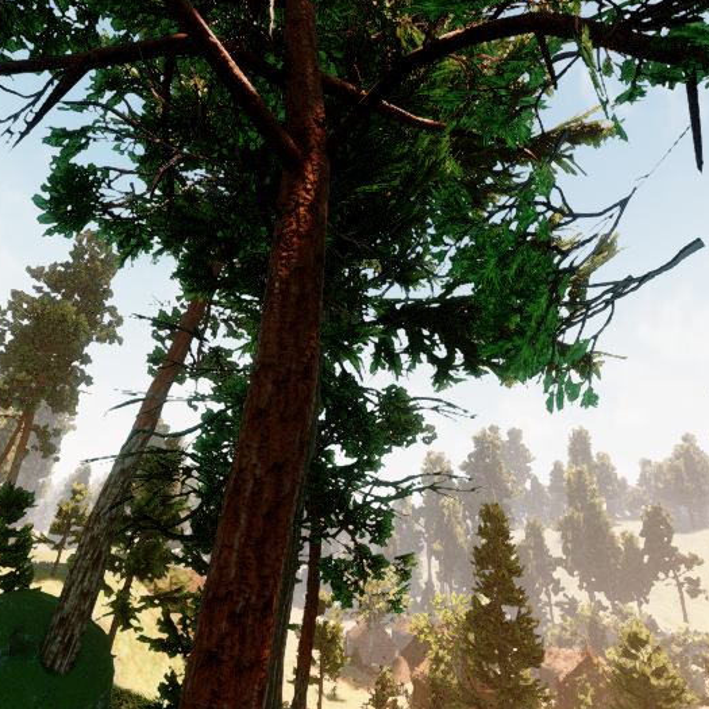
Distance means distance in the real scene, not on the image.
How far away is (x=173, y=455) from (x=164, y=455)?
1.31 metres

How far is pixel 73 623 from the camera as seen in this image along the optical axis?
60.4 ft

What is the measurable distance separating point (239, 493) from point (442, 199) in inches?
114

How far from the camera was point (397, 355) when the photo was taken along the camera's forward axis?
1729cm

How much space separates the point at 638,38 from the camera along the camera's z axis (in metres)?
2.44

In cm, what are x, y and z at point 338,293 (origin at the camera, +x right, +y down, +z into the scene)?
(-50, -169, 1238)

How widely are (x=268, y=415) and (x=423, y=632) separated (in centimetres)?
5845

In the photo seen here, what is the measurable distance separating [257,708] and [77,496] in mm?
49337

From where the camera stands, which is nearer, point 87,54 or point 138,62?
point 87,54

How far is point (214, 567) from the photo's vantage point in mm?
2505

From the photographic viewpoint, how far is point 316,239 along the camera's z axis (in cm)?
340

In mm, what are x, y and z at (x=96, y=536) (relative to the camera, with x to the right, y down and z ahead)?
(-12986, 9182, 20417)

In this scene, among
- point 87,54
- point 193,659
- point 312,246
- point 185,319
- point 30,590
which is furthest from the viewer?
point 185,319

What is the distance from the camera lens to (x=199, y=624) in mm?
2399

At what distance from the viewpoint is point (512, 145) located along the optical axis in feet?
6.42

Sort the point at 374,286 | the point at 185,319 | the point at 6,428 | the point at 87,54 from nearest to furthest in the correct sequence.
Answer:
the point at 87,54, the point at 374,286, the point at 185,319, the point at 6,428

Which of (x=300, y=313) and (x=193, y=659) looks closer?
(x=193, y=659)

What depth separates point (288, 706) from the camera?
43.0 metres

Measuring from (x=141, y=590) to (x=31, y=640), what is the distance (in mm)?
27593

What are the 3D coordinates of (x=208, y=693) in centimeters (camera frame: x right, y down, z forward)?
(-78, 182, 218)

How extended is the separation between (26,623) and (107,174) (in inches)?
935

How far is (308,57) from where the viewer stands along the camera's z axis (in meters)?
4.26

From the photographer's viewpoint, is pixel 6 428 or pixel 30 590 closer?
pixel 30 590
